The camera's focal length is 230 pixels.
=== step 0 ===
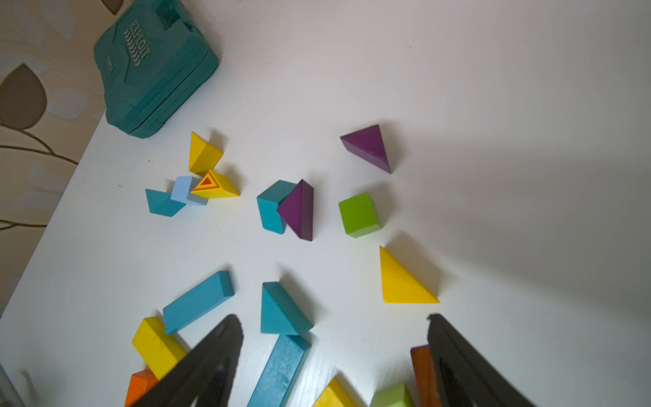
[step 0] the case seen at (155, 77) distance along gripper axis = 31.5 cm
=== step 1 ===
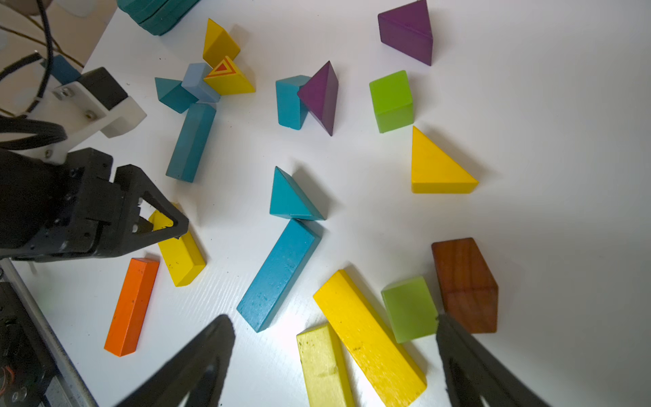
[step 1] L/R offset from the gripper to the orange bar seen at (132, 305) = left: 21.3 cm
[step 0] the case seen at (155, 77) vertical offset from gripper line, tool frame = up: 8.8 cm
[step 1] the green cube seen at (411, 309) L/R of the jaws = right
